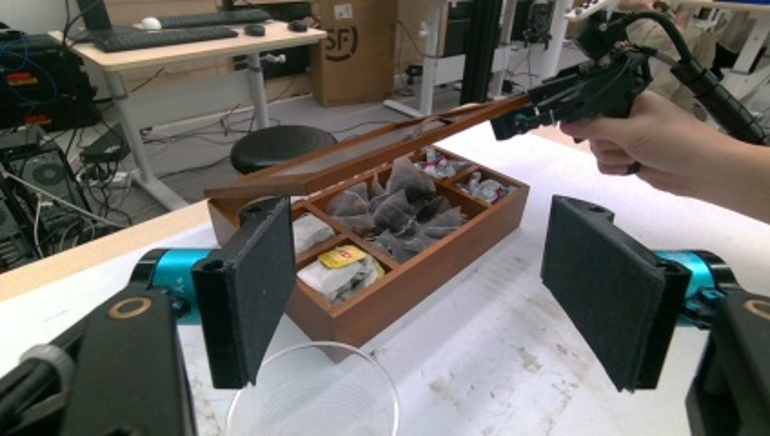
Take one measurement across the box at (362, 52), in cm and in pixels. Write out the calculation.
Physical size ≈ 56.9 cm
Endpoints: (311, 52), (393, 52)
Size in pixels = 393 - 311 = 82 px
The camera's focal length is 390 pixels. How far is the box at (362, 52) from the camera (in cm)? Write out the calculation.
Depth = focal length × physical size / size in pixels = 390 × 56.9 / 82 = 270.6 cm
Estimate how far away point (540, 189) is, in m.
0.506
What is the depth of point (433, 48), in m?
2.417
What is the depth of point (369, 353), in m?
0.294
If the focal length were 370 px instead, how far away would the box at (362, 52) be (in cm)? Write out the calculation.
Depth = focal length × physical size / size in pixels = 370 × 56.9 / 82 = 256.7 cm
